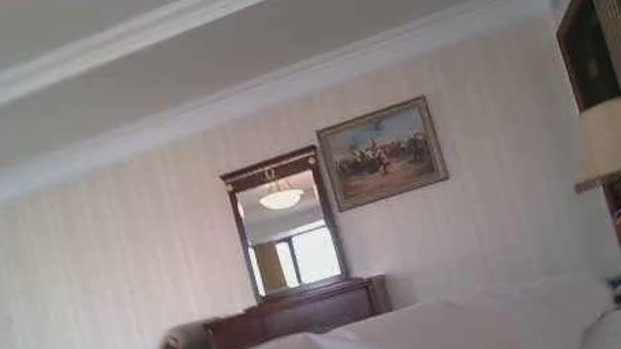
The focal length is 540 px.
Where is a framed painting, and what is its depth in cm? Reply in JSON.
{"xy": [382, 154], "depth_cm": 371.9}
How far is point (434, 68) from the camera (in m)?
3.659
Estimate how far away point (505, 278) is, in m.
3.547
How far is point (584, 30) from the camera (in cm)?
305.4
